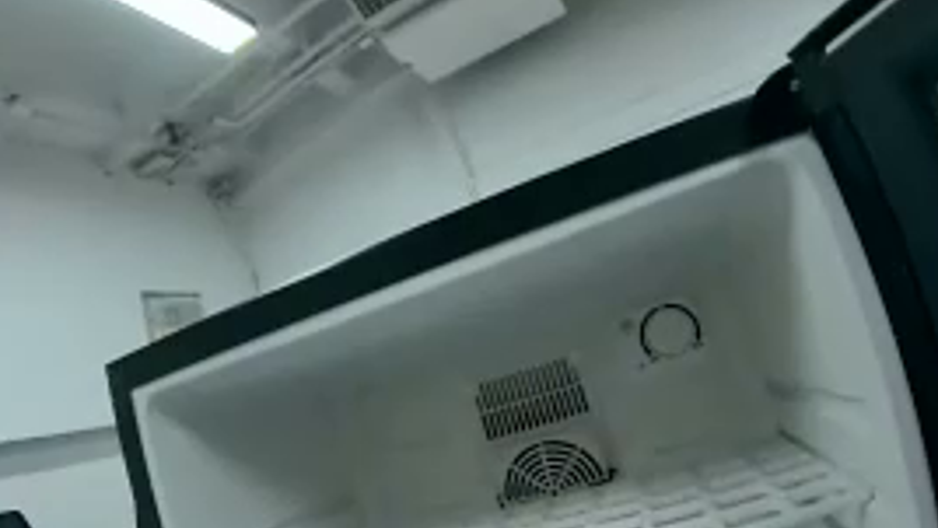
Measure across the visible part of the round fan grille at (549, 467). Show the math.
Actual size ~ 7.5 cm
Edge pixels: (504, 477), (596, 457)
Size in pixels = sqrt((596 - 504)**2 + (477 - 457)**2) = 94 px
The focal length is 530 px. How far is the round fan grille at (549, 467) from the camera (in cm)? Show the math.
Distance from the camera = focal length * actual size / size in pixels = 530 * 7.5 / 94 = 42.3 cm
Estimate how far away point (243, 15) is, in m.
1.932
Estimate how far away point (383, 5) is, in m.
2.234
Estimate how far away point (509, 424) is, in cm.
42.6
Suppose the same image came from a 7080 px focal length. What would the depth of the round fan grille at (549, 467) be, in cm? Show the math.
Distance from the camera = focal length * actual size / size in pixels = 7080 * 7.5 / 94 = 564.9 cm
